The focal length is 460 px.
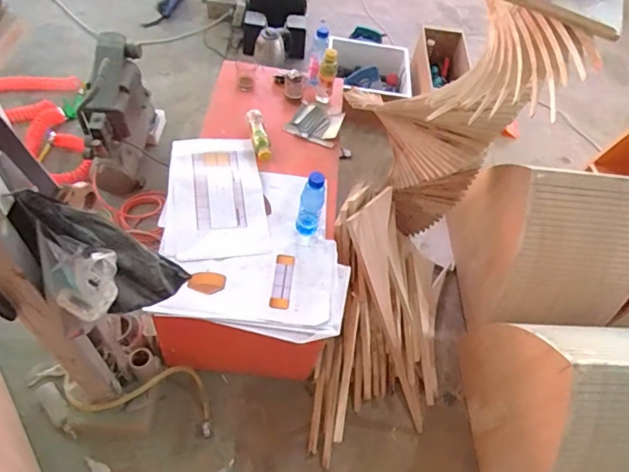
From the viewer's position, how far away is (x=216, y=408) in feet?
4.752

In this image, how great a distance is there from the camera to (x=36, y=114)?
190.7 cm

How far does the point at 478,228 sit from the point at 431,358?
487mm

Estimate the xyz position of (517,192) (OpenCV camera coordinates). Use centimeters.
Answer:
(62.2, -13.2, 140.4)

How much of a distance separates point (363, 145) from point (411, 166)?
625 mm

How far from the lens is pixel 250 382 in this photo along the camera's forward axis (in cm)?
150.1

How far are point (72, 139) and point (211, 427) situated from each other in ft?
4.168

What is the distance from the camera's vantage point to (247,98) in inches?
64.49

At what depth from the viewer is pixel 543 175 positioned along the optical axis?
1.344 metres

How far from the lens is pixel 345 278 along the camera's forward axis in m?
1.250

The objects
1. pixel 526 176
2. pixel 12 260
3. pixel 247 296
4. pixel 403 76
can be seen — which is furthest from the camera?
pixel 403 76

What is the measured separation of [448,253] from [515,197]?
1.780 feet

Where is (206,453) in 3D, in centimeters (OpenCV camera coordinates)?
(-31.3, 63.5, 137.6)

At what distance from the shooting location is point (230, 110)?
164.2 centimetres

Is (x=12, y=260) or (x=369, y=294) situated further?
(x=369, y=294)

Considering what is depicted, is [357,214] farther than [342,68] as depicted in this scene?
No

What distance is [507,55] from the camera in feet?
3.554

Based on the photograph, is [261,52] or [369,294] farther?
[261,52]

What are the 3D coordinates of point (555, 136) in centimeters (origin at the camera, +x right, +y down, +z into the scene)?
(111.8, -46.0, 211.9)

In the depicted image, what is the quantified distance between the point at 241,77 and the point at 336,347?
95.8 centimetres

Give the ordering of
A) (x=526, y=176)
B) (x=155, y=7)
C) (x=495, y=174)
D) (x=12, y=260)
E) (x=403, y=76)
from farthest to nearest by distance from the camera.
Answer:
(x=155, y=7)
(x=403, y=76)
(x=495, y=174)
(x=526, y=176)
(x=12, y=260)

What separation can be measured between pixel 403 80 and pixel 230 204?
1239 mm

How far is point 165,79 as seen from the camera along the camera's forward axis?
7.557ft
